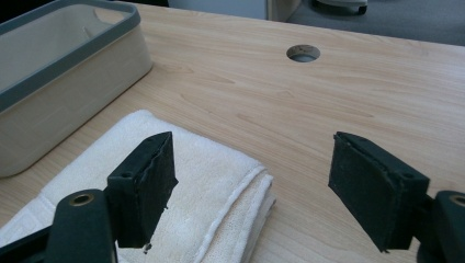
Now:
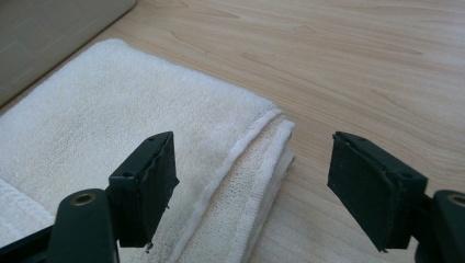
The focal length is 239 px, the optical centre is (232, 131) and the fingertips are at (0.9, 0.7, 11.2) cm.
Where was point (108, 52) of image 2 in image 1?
[140, 122]
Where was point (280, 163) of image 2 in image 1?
[264, 205]
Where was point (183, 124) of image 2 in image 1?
[195, 177]
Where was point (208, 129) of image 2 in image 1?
[213, 182]
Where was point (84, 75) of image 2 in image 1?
[124, 140]
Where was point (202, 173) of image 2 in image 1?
[209, 213]
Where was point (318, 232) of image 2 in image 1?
[294, 257]
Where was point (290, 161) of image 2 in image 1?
[271, 203]
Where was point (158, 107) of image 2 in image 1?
[177, 165]
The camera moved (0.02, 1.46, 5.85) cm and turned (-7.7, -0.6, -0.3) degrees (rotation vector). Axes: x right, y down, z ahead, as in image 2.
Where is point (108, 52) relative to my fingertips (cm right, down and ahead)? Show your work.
Same point in image 1: (140, 122)
Lens distortion: small
Without the rotation = (140, 122) rotated by (7.7, 0.6, 0.3) degrees = (142, 89)
Disparity in y = 89 − 52 = 37 px
Pixels from centre = 89 − 131 = -42 px
Depth = (focal length × move down − pixels from centre × move ahead) / disparity = (239 × 1.46 − (-42) × 5.85) / 37 = (348.94 − (-245.7)) / 37 = 594.64 / 37 = 16.1 cm
Right of the camera = (x − centre x) × depth / focal length = (108 − 232) × 16.1 / 239 = -8.4 cm
Down from the camera = (y − centre y) × depth / focal length = (52 − 131) × 16.1 / 239 = -5.3 cm
Offset = (right, down, depth) − fingertips = (-8.4, -5.3, 16.1) − (0.9, 0.7, 11.2) = (-9.3, -6.0, 4.9) cm
Is that point where the fingertips would close? no
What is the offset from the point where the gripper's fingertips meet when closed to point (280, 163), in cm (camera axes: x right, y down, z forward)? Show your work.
Same point in image 1: (264, 205)
Lens distortion: small
Without the rotation = (264, 205) rotated by (7.7, 0.6, 0.3) degrees = (265, 171)
Disparity in x = 265 − 280 = -15 px
Pixels from centre = 265 − 232 = 33 px
Depth = (focal length × move right − pixels from centre × move ahead) / disparity = (239 × 0.02 − 33 × 5.85) / (-15) = (4.78 − 193.05) / (-15) = -188.27 / (-15) = 12.6 cm
Right of the camera = (x − centre x) × depth / focal length = (280 − 232) × 12.6 / 239 = 2.5 cm
Down from the camera = (y − centre y) × depth / focal length = (163 − 131) × 12.6 / 239 = 1.7 cm
Offset = (right, down, depth) − fingertips = (2.5, 1.7, 12.6) − (0.9, 0.7, 11.2) = (1.6, 1.0, 1.4) cm
Is that point where the fingertips would close? maybe
